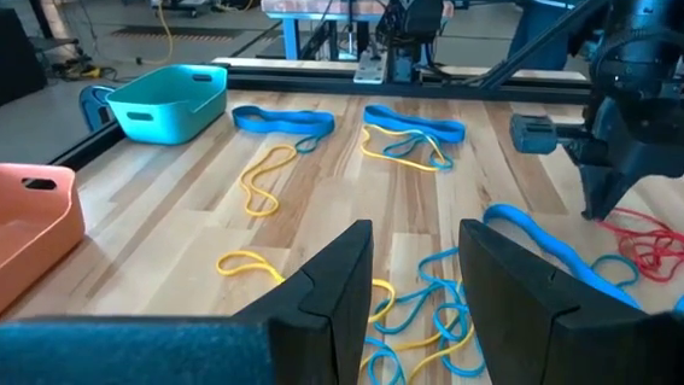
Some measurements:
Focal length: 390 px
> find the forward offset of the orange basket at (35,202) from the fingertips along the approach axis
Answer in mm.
Around 219 mm forward.
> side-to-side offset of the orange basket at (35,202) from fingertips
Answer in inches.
Just about 12.8 in to the left.
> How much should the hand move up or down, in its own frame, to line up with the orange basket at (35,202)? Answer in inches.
Shift 3.5 in down.
